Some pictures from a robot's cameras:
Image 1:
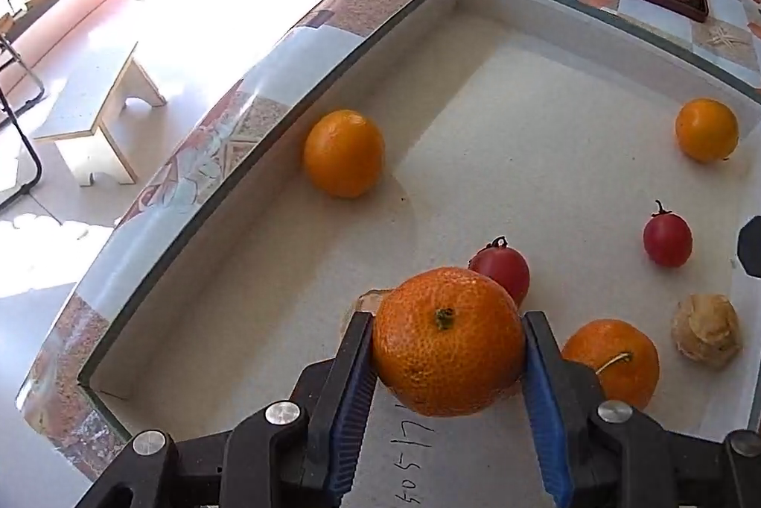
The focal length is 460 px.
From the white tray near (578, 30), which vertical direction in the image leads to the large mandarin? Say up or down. down
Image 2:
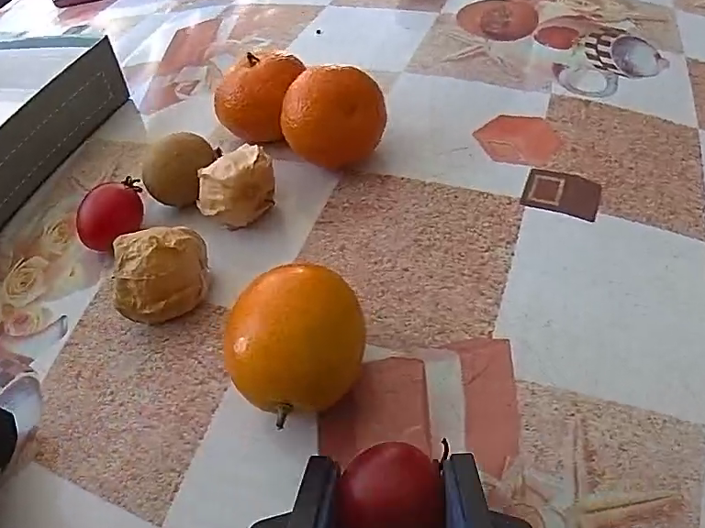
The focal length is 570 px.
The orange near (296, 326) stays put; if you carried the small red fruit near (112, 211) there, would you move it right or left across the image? right
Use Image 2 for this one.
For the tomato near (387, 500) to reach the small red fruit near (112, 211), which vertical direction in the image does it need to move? up
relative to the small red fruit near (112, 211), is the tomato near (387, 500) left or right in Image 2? right
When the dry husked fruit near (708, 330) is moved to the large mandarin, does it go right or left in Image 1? left
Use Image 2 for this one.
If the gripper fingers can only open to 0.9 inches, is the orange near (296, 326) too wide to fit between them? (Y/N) Y
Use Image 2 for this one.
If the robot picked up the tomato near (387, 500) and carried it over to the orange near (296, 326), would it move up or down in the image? up
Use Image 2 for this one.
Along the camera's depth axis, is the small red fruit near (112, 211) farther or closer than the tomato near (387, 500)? farther
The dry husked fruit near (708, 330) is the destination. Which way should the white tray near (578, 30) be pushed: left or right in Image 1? right
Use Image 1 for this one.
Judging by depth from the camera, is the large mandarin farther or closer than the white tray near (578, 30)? closer
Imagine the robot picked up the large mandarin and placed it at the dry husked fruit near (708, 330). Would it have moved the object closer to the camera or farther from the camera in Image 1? farther
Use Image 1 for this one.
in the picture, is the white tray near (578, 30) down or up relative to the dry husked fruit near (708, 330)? up
